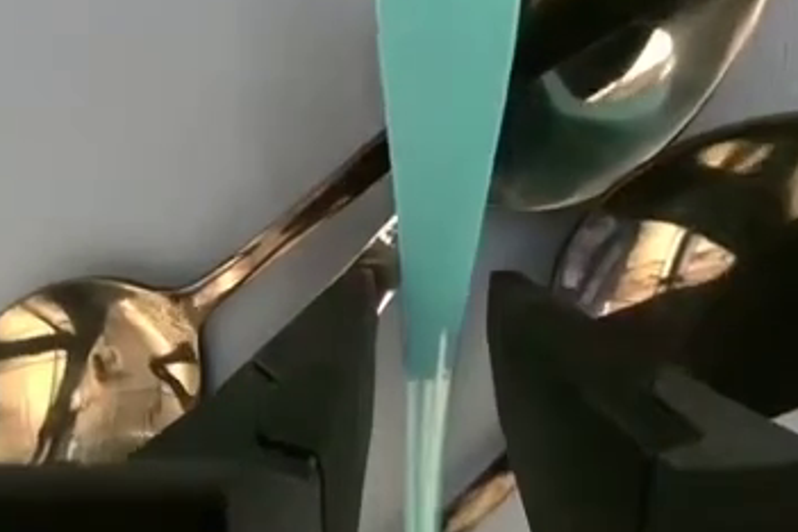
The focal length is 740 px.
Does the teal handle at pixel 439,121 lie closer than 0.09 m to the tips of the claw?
Yes.
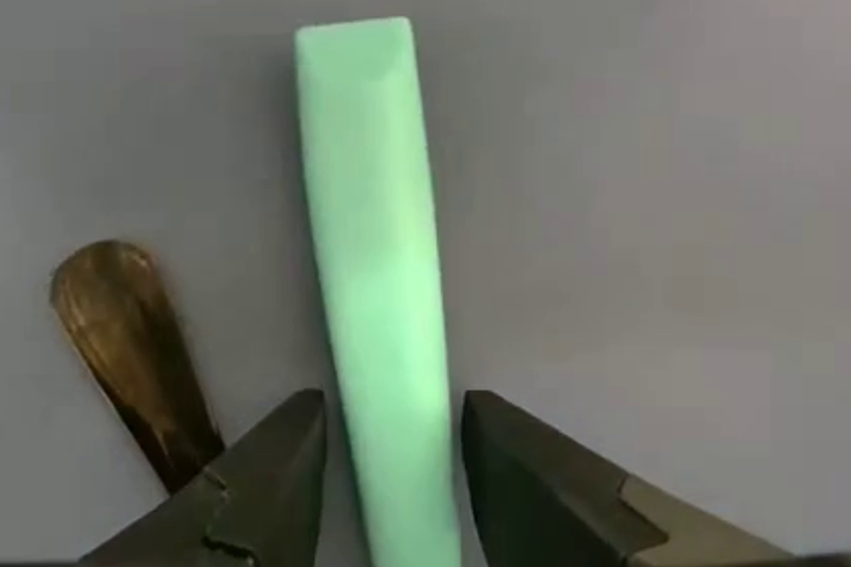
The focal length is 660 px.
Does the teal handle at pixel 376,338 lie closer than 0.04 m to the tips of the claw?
Yes.
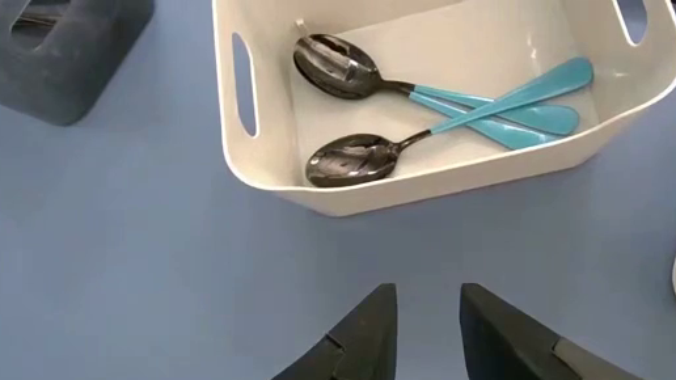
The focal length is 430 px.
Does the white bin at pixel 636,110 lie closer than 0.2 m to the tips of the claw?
Yes.
